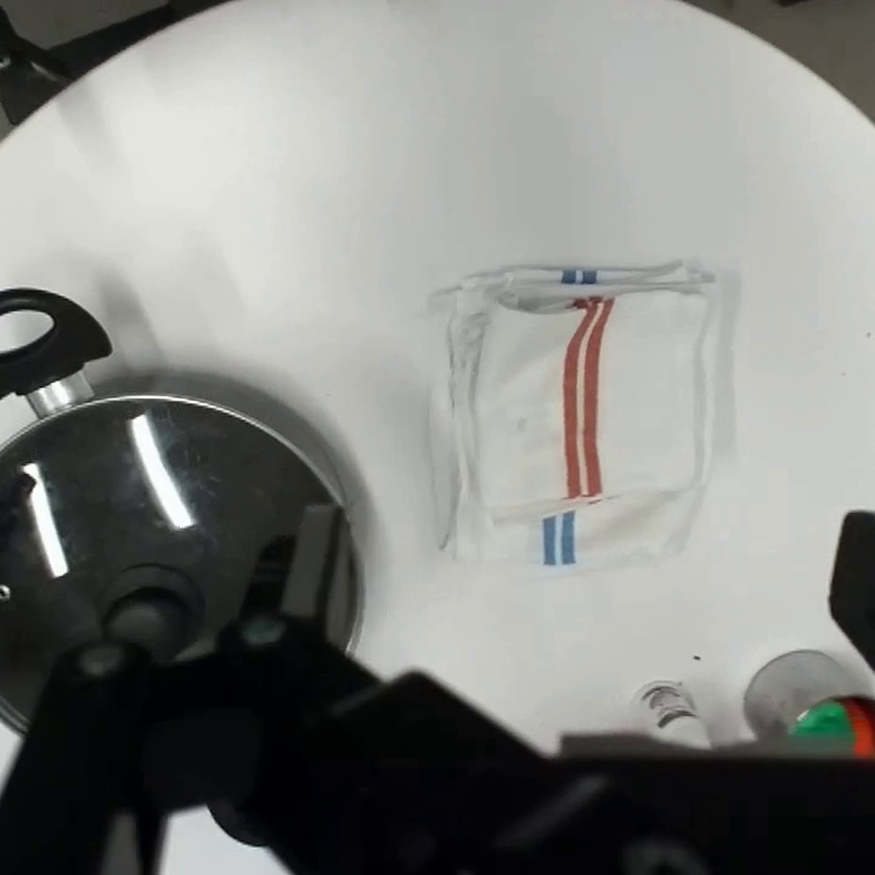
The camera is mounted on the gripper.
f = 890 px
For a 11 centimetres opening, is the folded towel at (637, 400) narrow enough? No.
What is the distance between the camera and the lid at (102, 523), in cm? 52.3 centimetres.
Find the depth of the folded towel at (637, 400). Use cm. 59.5 centimetres.
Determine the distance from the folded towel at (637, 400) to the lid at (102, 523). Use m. 0.347 metres.
